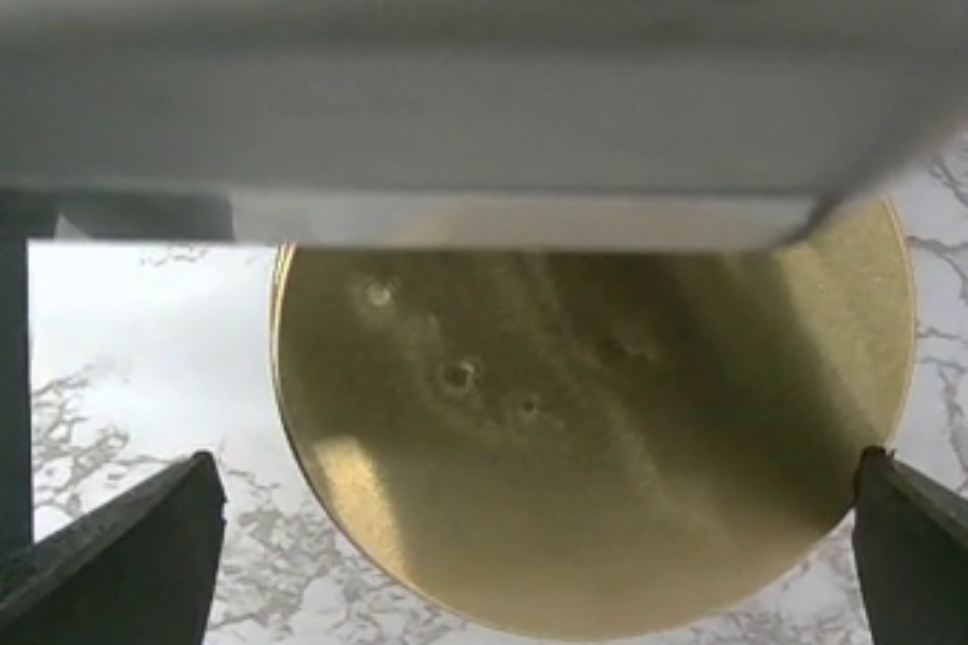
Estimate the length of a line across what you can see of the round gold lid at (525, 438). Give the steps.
Real size ≈ 7.8 cm
Edge pixels: (298, 456), (901, 409)
Apparent size = √((901 − 298)² + (456 − 409)²) = 605 px
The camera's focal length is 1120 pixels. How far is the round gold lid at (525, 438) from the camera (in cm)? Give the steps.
Distance from the camera = focal length × real size / apparent size = 1120 × 7.8 / 605 = 14.4 cm
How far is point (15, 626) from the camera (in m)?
0.093
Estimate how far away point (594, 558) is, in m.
0.147
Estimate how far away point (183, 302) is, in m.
0.202
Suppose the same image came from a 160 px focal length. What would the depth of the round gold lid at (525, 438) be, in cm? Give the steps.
Distance from the camera = focal length × real size / apparent size = 160 × 7.8 / 605 = 2.1 cm
